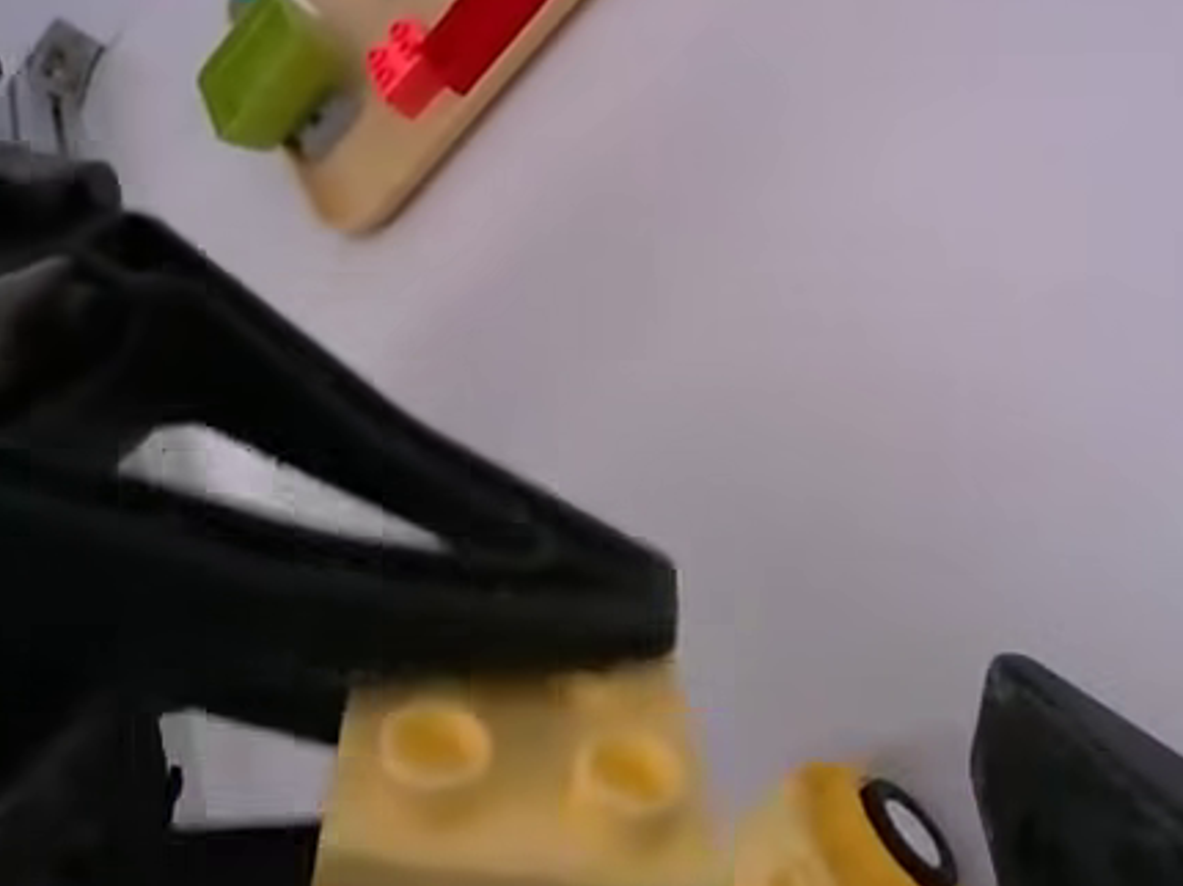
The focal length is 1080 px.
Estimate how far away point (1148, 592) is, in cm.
23.6
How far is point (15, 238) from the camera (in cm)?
11.8
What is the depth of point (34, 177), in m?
0.118
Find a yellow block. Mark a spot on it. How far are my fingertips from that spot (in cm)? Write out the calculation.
Where the fingertips would meet: at (569, 724), depth ≈ 9.5 cm
Yellow block: at (515, 843), depth ≈ 7.9 cm
Forward = object depth - fingertip depth = 7.9 - 9.5 = -1.6 cm
Right of the fingertips ≈ -0.4 cm
Down from the fingertips ≈ 0.3 cm
Straight-line distance = √(forward² + right² + down²) = √((-1.6)² + (-0.4)² + 0.3²) = 1.7 cm
